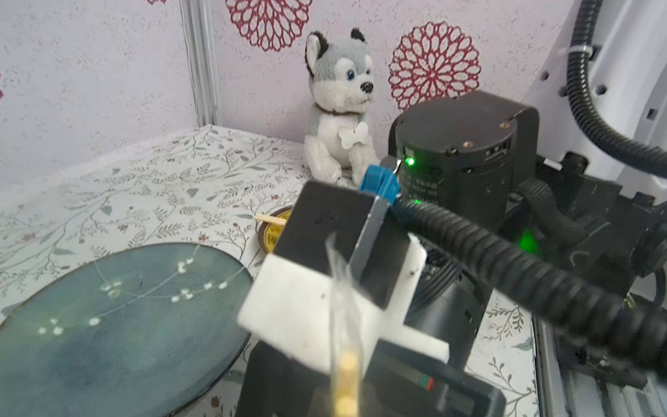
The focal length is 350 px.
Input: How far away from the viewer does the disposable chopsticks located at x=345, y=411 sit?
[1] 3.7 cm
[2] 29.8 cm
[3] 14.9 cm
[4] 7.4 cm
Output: 4
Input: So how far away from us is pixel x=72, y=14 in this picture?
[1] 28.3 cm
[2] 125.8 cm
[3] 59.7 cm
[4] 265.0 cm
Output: 3
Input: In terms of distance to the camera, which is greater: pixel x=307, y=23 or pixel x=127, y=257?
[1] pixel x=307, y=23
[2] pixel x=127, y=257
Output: 1
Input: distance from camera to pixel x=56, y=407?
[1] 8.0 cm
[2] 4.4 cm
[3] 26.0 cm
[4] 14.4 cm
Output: 3
